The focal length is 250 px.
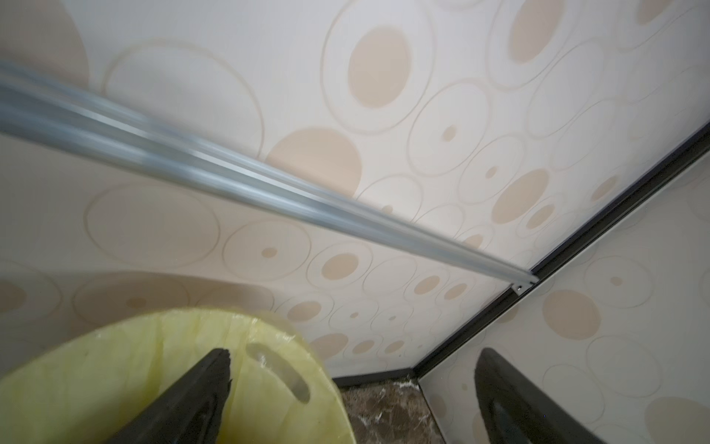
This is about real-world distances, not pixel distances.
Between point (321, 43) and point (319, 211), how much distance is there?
0.443 feet

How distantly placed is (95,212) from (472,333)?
0.816 meters

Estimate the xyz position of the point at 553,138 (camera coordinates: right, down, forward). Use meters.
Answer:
(0.289, -0.112, 0.355)

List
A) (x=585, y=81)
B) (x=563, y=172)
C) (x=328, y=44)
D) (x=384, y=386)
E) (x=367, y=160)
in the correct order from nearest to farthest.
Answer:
1. (x=328, y=44)
2. (x=367, y=160)
3. (x=585, y=81)
4. (x=563, y=172)
5. (x=384, y=386)

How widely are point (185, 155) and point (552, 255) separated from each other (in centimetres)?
76.2

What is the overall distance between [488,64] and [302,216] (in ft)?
0.774

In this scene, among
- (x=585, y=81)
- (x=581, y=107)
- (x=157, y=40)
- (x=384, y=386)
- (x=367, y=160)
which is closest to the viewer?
(x=157, y=40)

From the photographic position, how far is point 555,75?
0.286 m

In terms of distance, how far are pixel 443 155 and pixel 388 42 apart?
0.142m

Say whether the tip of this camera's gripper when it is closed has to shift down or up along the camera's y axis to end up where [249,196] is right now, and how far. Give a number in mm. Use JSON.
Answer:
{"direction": "up", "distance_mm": 72}

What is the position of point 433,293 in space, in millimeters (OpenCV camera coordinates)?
(177, 145, 542)

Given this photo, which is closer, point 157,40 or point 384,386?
point 157,40

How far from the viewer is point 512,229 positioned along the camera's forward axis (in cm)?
48.1

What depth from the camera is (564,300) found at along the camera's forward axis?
591 millimetres

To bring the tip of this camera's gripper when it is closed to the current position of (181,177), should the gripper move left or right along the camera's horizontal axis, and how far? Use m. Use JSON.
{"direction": "left", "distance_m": 0.130}

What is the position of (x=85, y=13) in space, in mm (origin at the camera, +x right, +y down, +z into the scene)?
(-154, -113, 143)

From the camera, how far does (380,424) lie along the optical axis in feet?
1.922

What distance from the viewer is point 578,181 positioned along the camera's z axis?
454 mm

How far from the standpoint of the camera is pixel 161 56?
0.540 ft

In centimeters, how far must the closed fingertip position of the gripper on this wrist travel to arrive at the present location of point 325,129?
19.3

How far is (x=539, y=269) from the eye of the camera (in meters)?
0.624

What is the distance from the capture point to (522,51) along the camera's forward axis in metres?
0.253

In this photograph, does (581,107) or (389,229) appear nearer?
(389,229)

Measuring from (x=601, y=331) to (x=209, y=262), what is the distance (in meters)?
0.764

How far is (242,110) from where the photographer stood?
201mm

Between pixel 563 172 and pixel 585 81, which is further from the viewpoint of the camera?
pixel 563 172

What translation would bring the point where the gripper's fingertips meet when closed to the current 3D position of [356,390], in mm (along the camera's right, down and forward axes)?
(12, 340, 521)
